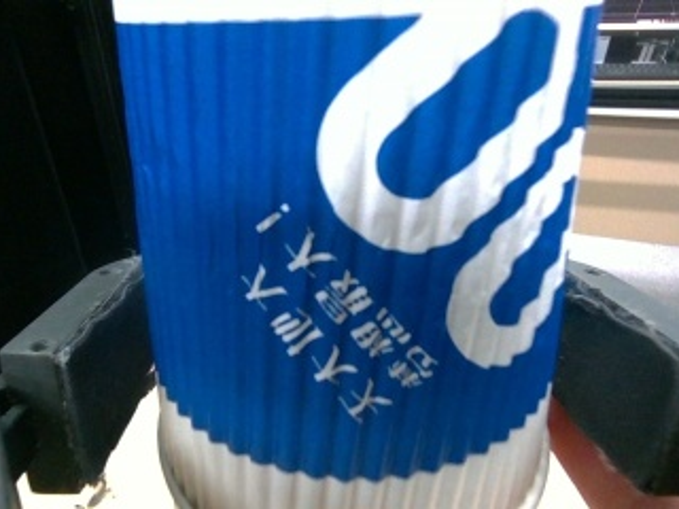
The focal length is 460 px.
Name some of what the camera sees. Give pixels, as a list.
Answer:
- blue-and-white ribbed paper cup (349, 255)

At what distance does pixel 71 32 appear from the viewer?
1.060 m

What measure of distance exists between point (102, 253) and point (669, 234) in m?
1.588

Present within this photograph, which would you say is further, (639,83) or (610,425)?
(639,83)

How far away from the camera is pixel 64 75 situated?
42.09 inches

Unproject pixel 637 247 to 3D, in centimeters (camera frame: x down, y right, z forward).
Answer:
(-2.1, 83.2, 135.4)

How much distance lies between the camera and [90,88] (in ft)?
3.718

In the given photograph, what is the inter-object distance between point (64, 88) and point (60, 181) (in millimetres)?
229

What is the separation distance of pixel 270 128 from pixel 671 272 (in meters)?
1.600

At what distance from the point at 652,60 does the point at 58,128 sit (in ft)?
5.668

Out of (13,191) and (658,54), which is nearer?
(13,191)

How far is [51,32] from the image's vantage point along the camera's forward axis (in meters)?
1.016

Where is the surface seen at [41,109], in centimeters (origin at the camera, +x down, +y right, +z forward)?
(-34.4, -70.5, 103.2)

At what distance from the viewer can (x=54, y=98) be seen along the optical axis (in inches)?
41.66

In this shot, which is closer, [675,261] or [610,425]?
[610,425]

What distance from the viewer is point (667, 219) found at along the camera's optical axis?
1315 millimetres

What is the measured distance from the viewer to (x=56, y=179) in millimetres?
1101

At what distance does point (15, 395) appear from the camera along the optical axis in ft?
0.208
